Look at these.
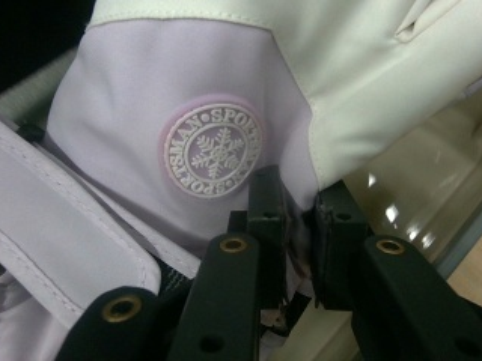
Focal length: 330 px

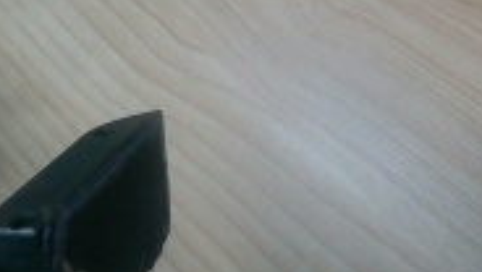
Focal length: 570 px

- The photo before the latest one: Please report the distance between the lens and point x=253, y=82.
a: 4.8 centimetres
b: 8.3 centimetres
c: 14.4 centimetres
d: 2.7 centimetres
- b
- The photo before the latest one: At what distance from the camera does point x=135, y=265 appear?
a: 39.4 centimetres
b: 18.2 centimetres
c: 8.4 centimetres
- c
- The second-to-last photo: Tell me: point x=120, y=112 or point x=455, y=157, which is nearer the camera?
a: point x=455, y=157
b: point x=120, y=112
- b
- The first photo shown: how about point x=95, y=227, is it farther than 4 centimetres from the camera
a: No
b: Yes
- b
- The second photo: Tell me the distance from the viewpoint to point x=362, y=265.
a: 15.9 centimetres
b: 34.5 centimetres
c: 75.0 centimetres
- a
